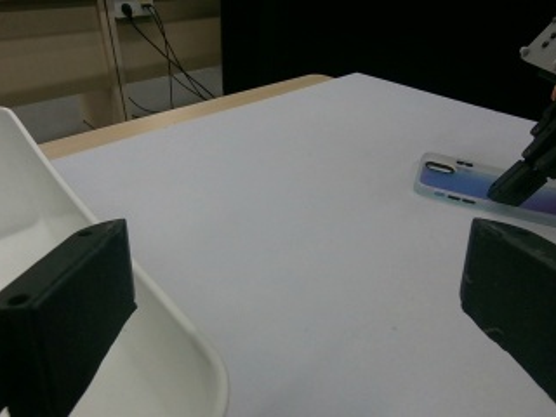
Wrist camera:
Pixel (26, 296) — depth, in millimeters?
It's roughly 59 millimeters from the lens.

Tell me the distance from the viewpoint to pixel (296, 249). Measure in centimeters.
It's roughly 29.3 centimeters from the lens.

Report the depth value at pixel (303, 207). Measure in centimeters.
It's 33.9 centimeters away.

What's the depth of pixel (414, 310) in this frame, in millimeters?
That's 250 millimeters.

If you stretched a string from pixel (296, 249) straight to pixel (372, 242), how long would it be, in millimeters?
Approximately 63 millimeters.

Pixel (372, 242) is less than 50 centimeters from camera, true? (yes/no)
yes

